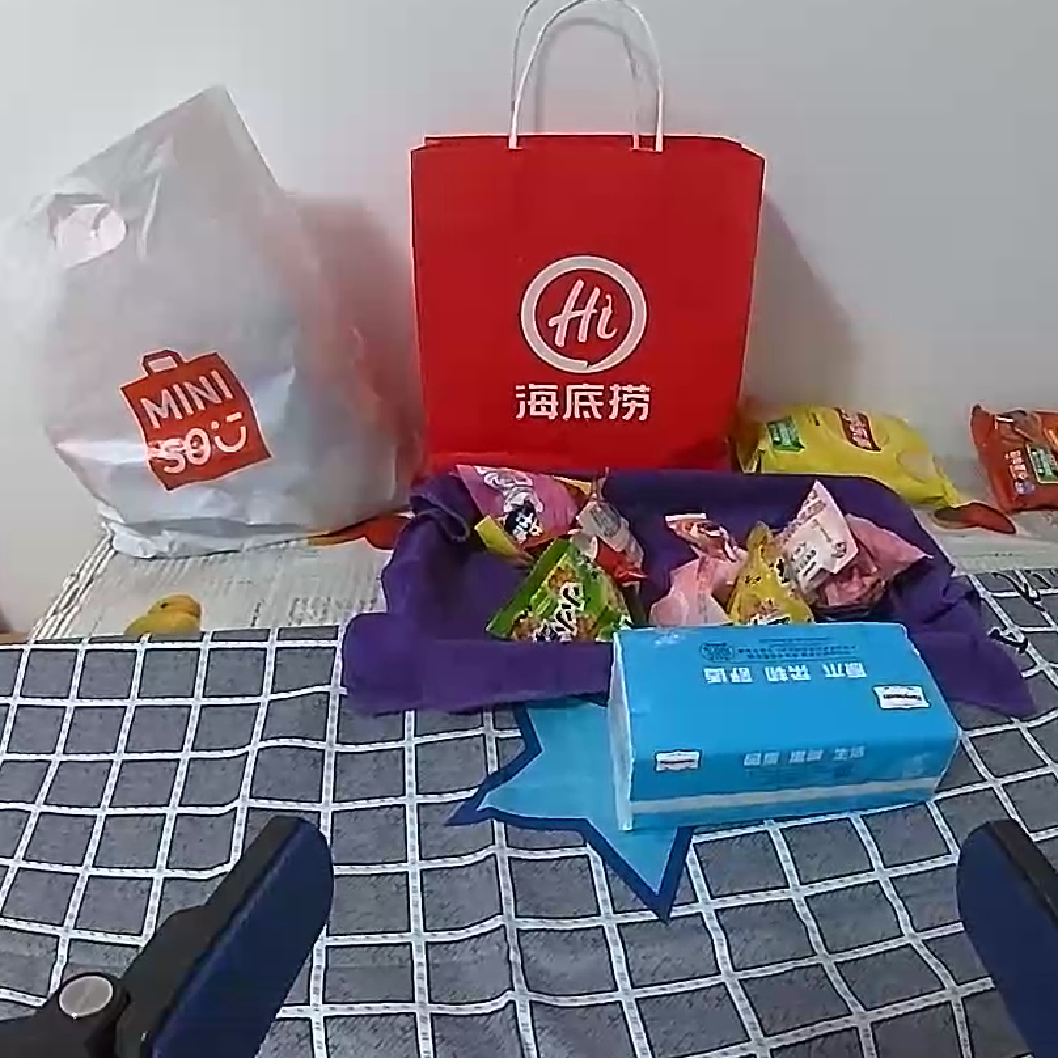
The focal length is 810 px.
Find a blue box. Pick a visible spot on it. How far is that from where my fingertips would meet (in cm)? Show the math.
Where the fingertips would meet: pixel (643, 812), depth: about 13.1 cm
Blue box: pixel (727, 723), depth: about 34.7 cm
Forward = object depth - fingertip depth = 34.7 - 13.1 = 21.6 cm
Right of the fingertips: about 3.6 cm
Down from the fingertips: about 1.8 cm
Distance = sqrt(forward^2 + right^2 + down^2) = sqrt(21.6^2 + 3.6^2 + 1.8^2) = 22.0 cm
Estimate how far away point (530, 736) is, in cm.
40.9
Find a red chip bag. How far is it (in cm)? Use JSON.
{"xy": [1040, 457], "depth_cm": 66.6}
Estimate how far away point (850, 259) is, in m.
0.621
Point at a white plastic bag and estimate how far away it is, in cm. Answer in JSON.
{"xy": [189, 339], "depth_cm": 42.9}
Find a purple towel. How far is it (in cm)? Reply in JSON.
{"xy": [430, 652], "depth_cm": 40.5}
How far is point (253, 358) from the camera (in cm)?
45.1
